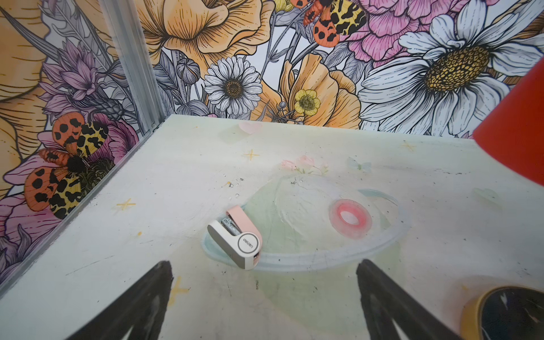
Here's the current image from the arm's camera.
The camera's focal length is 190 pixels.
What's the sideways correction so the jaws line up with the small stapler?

left by 2.8 centimeters

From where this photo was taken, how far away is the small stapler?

20.4 centimeters

